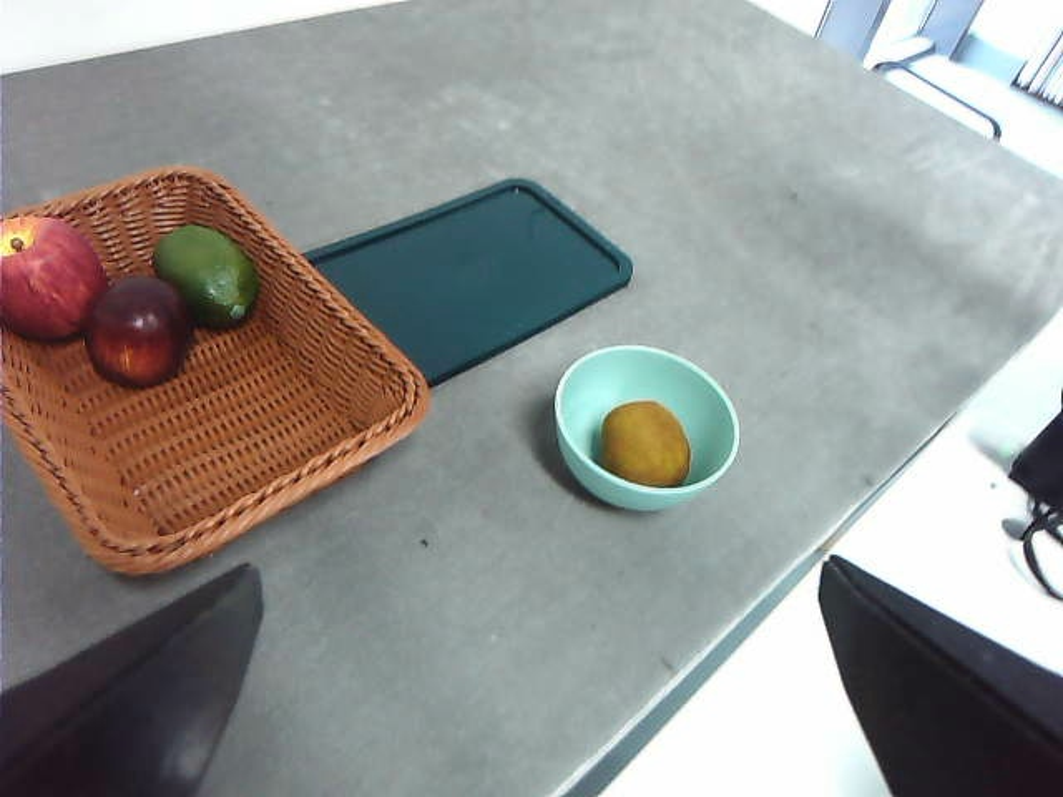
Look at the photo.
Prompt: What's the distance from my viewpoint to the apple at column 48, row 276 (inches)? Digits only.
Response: 17.8

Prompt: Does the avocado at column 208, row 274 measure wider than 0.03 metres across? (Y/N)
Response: Y

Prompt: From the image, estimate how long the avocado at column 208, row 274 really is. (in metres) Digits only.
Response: 0.075

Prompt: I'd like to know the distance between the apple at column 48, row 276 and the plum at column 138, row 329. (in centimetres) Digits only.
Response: 6.4

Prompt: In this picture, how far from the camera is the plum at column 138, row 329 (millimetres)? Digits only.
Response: 450

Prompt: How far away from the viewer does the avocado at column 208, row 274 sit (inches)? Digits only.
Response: 19.3

